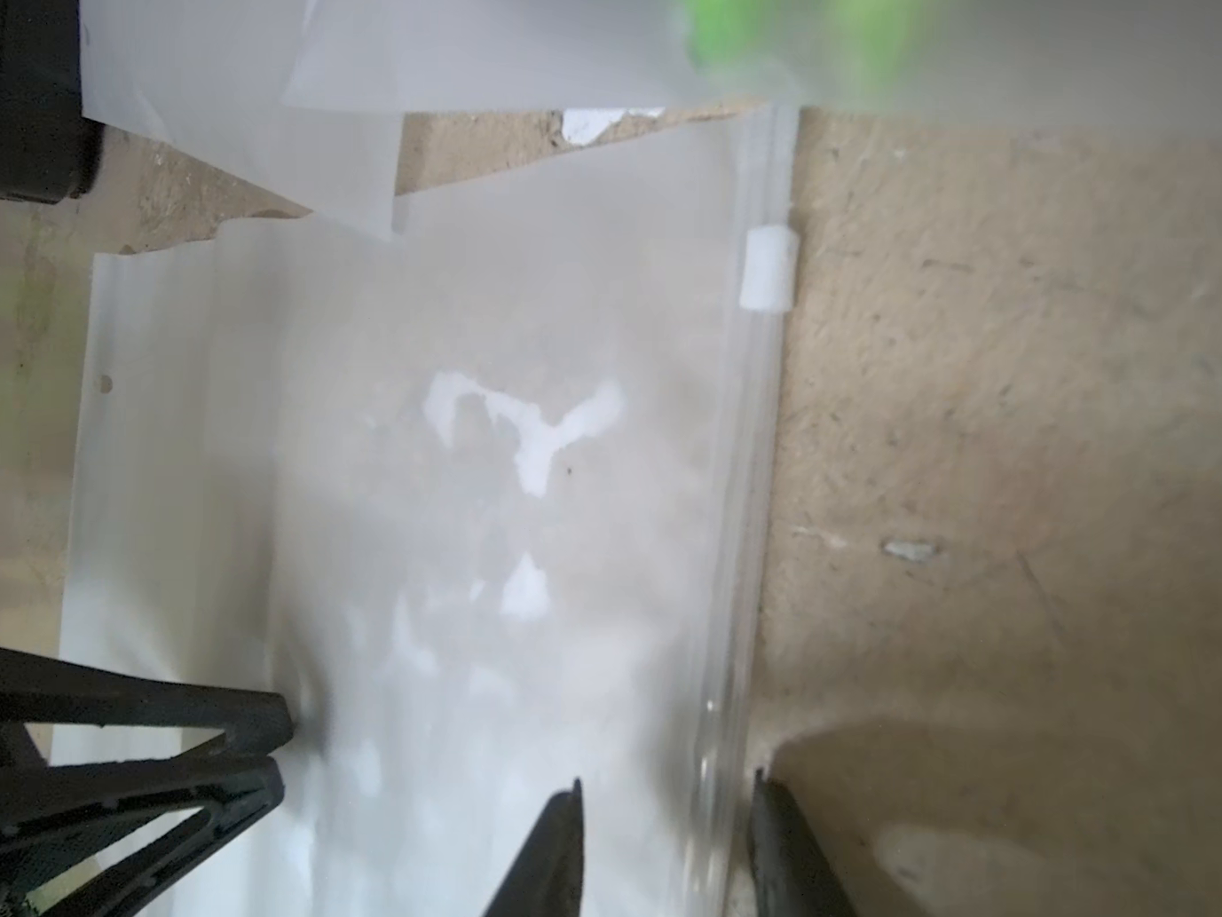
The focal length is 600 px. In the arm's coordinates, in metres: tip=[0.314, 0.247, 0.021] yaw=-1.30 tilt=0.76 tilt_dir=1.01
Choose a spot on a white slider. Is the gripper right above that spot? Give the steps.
White slider: pixel (768, 267)
Going straight down, the gripper lands at: (700, 798)
Gap right in the picture ≈ 0.015 m
Gap up in the picture ≈ 0.084 m
Picture right, in the arm's axes = (cos(yaw), sin(yaw)) = (cos(-1.30), sin(-1.30)) = (0.267, -0.964)
Picture up, in the arm's axes = (-sin(yaw), cos(yaw)) = (0.964, 0.267)
Move = gap right × picture right + gap up × picture up = 0.015 × (0.267, -0.964) + 0.084 × (0.964, 0.267) = (0.085, 0.008) m
Goal = tip + move = (0.314, 0.247) + (0.085, 0.008) = (0.399, 0.255) m
Length of the move = √(0.085² + 0.008²) = 0.085 m
Lined up (within 0.02 m)? 0.085 ≥ 0.02, so no
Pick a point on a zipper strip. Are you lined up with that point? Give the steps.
Zipper strip: pixel (735, 507)
Going straight down, the gripper lands at: (700, 798)
Gap right in the picture ≈ 0.008 m
Gap up in the picture ≈ 0.048 m
Picture right, in the arm's axes = (cos(yaw), sin(yaw)) = (cos(-1.30), sin(-1.30)) = (0.267, -0.964)
Picture up, in the arm's axes = (-sin(yaw), cos(yaw)) = (0.964, 0.267)
Move = gap right × picture right + gap up × picture up = 0.008 × (0.267, -0.964) + 0.048 × (0.964, 0.267) = (0.048, 0.005) m
Goal = tip + move = (0.314, 0.247) + (0.048, 0.005) = (0.362, 0.252) m
Length of the move = √(0.048² + 0.005²) = 0.048 m
Lined up (within 0.02 m)? 0.048 ≥ 0.02, so no
